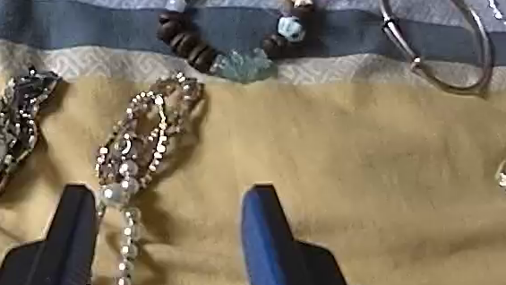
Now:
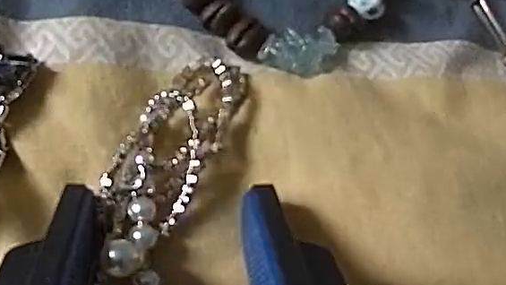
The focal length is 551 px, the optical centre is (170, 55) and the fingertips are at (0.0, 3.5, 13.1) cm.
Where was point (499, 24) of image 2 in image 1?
[405, 41]
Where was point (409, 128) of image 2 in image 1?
[321, 116]
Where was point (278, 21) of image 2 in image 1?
[225, 45]
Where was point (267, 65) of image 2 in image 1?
[216, 76]
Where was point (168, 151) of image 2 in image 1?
[146, 131]
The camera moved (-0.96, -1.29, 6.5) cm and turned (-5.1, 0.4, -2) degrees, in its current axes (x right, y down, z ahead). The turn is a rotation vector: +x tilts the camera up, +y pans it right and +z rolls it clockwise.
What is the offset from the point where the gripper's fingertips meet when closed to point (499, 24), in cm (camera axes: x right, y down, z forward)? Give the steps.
Same point in image 1: (405, 41)
Lens distortion: too large to triangulate
Depth by eye ≈ 16.8 cm
Right of the camera ≈ 11.5 cm
Down from the camera ≈ -1.1 cm
From the fingertips = (right, down, depth) - fingertips = (11.5, -1.1, 16.8) - (0.0, 3.5, 13.1) = (11.5, -4.6, 3.7) cm
Between the fingers? no
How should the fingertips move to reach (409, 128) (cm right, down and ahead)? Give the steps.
Same point in image 1: (321, 116)
Lens distortion: too large to triangulate
Depth by eye ≈ 14.0 cm
Right of the camera ≈ 6.6 cm
Down from the camera ≈ 2.0 cm
From the fingertips = (right, down, depth) - fingertips = (6.6, 2.0, 14.0) - (0.0, 3.5, 13.1) = (6.6, -1.5, 0.9) cm
Between the fingers? no
